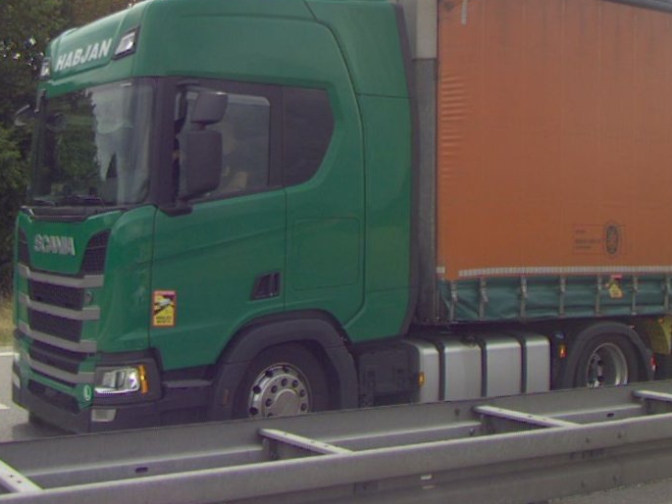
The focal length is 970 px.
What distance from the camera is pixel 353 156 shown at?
726cm

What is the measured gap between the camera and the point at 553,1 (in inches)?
353

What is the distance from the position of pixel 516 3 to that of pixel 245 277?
354cm

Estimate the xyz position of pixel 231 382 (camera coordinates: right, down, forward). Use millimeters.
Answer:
(-870, 1025, 7860)

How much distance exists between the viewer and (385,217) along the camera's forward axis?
26.3 ft

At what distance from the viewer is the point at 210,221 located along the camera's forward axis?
314 inches

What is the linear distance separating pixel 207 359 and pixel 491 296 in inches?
102

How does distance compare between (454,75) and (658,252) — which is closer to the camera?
(454,75)

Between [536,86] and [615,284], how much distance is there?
208 centimetres

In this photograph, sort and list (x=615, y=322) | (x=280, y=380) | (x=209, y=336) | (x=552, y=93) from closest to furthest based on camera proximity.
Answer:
(x=280, y=380)
(x=209, y=336)
(x=552, y=93)
(x=615, y=322)

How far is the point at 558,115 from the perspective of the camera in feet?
30.2

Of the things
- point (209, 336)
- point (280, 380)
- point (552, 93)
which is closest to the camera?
point (280, 380)

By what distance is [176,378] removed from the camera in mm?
8372

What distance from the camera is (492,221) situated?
881cm

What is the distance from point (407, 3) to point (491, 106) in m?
1.14

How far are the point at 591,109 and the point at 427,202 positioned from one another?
216 cm

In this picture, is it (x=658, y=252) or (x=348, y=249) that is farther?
(x=658, y=252)

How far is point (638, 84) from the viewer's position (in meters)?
9.97

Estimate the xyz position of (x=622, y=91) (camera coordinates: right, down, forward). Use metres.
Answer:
(2.65, -1.48, 9.75)

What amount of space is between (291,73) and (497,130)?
6.99 ft

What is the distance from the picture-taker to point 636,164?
32.7 feet

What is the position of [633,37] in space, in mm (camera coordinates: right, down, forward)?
(2786, -1986, 9868)
